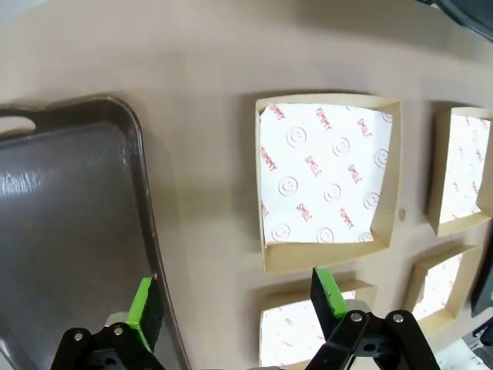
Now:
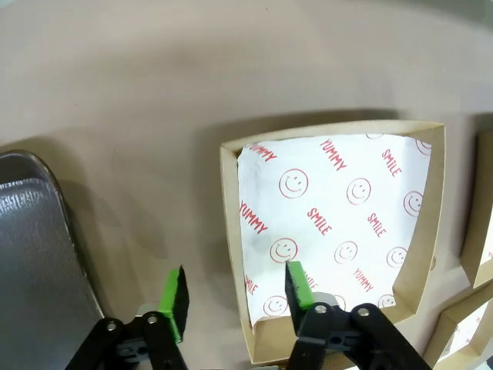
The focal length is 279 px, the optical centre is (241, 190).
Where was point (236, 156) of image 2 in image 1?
[259, 114]
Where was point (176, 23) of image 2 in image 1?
[224, 24]
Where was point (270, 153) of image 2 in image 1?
[282, 114]
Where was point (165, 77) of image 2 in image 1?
[215, 59]
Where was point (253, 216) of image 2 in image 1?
[268, 157]
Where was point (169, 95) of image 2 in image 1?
[217, 71]
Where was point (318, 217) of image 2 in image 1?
[312, 163]
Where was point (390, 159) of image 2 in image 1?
[363, 126]
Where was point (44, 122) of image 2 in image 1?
[120, 82]
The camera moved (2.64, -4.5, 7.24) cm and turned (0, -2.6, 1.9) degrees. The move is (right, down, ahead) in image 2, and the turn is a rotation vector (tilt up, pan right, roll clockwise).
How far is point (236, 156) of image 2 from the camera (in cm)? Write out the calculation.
In image 1: (259, 114)
Lens distortion: small
With the camera's turn undone = (259, 114) rotated by (0, 2.6, -1.9) degrees = (269, 113)
Shift in y = 113 - 156 = -43 px
Pixels from centre = 113 - 190 = -77 px
Depth = (focal length × move down - pixels from centre × move ahead) / shift = (279 × (-4.5) - (-77) × 7.24) / (-43) = (-1255.5 - (-557.48)) / (-43) = -698.02 / (-43) = 16.2 cm
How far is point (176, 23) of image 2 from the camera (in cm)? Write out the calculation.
In image 1: (224, 24)
Lens distortion: too large to triangulate
Depth ≈ 13.4 cm
